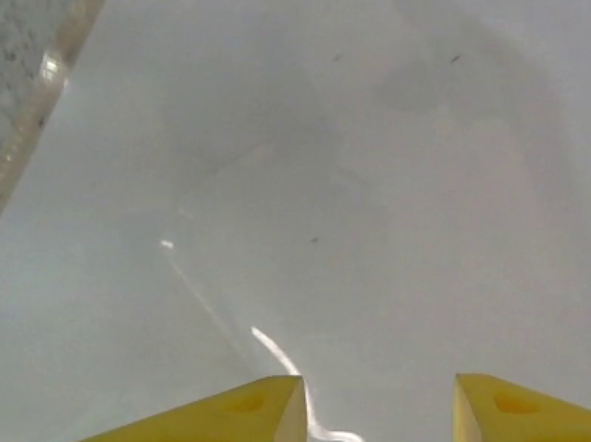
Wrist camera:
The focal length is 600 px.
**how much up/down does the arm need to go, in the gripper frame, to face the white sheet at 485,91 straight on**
Up: 3.2 cm.

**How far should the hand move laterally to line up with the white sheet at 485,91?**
Right: 2.4 cm.

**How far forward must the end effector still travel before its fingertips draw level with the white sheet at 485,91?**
6.3 cm.

